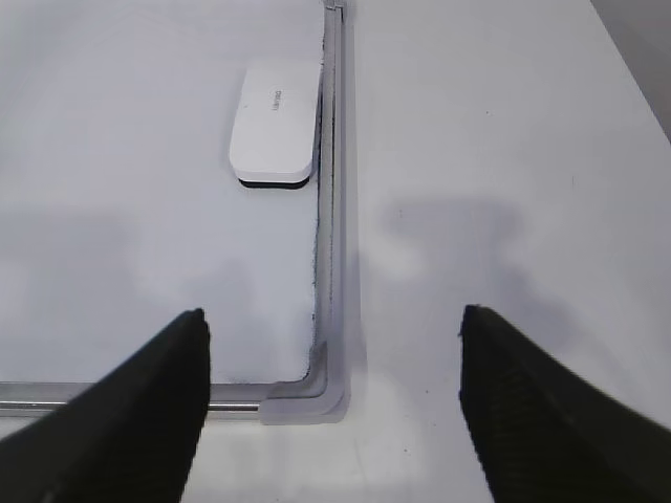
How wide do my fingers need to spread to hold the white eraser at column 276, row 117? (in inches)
2.4 inches
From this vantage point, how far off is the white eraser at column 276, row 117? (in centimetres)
38.5 centimetres
